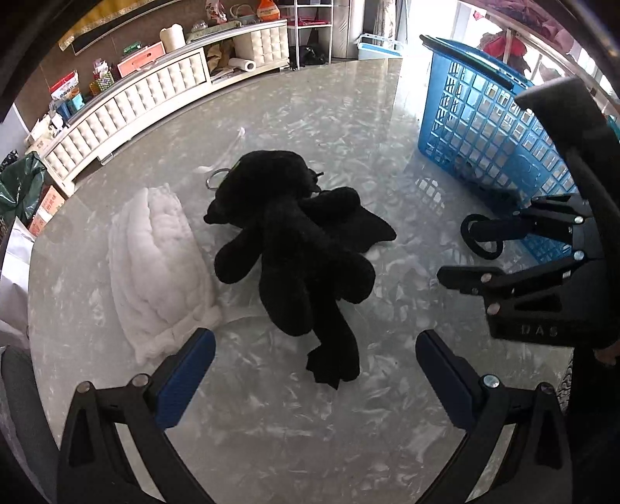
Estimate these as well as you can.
[request] How far apart are the point at [467, 152] and the point at [122, 354] in real space, point to point? (Unit: mm) Answer in a sentence.
[reply] The point at [467, 152] and the point at [122, 354] are 353 mm apart.
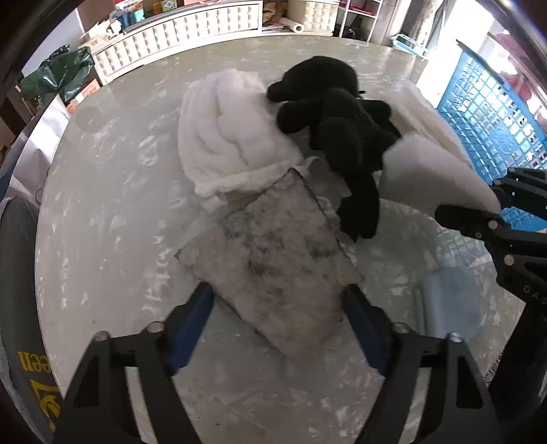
[request] How far apart are the point at [190, 157] and the point at [421, 111] in real space, point to point? (Unit: mm) Answer in a sentence.
[reply] The point at [190, 157] and the point at [421, 111] are 204 mm apart.
